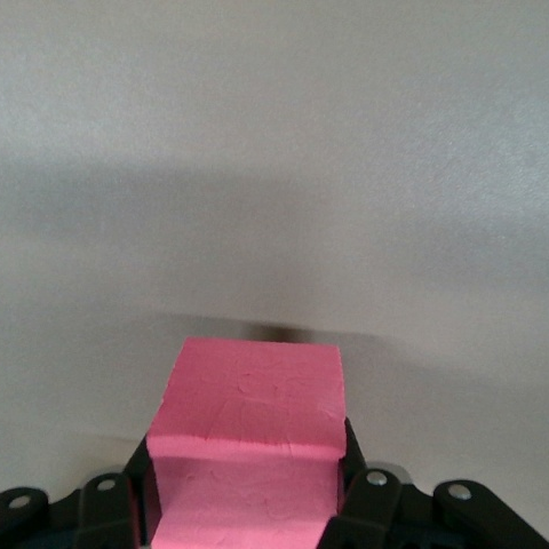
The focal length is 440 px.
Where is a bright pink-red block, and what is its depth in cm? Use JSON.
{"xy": [248, 443], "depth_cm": 12.4}
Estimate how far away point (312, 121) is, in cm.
19.4
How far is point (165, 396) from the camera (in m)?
0.14
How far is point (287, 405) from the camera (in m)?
0.14
